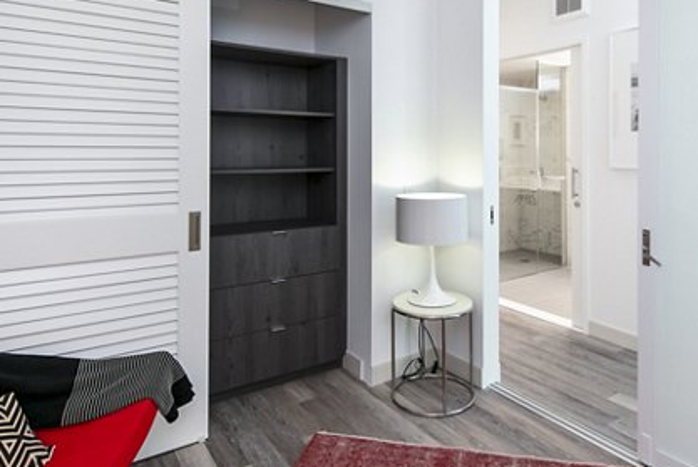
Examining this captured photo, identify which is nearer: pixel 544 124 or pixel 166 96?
pixel 166 96

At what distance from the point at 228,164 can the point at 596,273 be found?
2.63 meters

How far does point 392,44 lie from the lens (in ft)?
9.71

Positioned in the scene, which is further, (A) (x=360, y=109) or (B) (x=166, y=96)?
(A) (x=360, y=109)

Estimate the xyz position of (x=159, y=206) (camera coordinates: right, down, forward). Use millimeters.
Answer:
(-808, -120, 2375)

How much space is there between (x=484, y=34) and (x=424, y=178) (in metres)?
0.89

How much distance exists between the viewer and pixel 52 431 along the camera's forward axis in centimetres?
197

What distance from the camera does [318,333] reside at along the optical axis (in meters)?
3.19

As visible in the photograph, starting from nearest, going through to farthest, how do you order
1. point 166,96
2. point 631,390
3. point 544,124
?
point 166,96, point 631,390, point 544,124

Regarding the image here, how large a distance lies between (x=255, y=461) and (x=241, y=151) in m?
1.76

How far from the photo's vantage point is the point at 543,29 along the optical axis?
12.8ft

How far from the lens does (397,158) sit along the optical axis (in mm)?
3051

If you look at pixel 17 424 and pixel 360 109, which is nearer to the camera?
pixel 17 424

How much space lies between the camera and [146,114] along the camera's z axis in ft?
7.55

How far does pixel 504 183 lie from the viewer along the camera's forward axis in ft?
17.1

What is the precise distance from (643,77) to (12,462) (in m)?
2.59

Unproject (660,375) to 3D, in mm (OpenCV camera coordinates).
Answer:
(1280, 584, 2111)

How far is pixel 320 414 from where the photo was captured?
2755 millimetres

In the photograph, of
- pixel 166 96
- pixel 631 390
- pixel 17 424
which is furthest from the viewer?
pixel 631 390

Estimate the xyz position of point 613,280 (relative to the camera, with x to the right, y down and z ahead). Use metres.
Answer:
(1.84, 0.33, 3.58)

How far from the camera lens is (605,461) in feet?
7.30

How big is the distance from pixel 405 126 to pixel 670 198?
1488 mm

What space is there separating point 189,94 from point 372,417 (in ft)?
5.77
